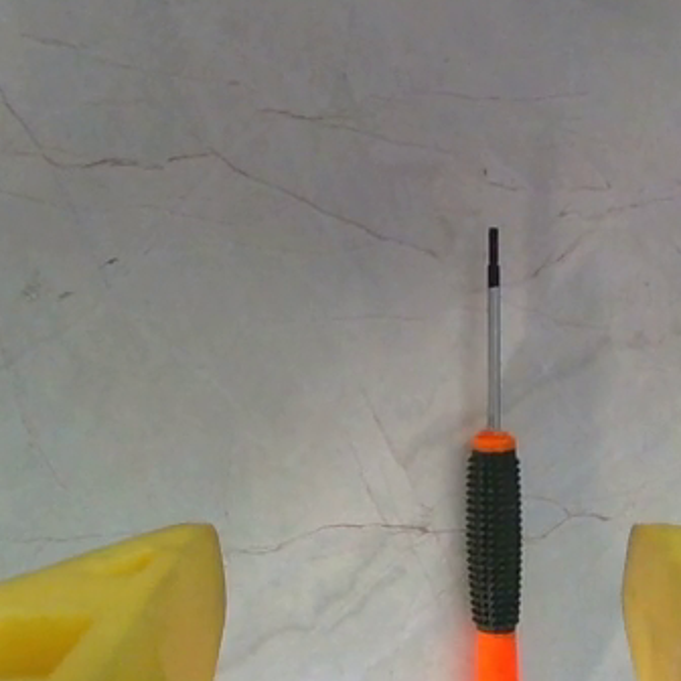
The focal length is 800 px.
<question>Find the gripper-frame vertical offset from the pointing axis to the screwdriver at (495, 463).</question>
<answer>The gripper's vertical error to the screwdriver at (495, 463), expressed in its own frame, is 0.052 m down.</answer>
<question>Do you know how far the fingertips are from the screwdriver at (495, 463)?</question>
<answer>The gap between the jaw tips and the screwdriver at (495, 463) is about 0.099 m.</answer>
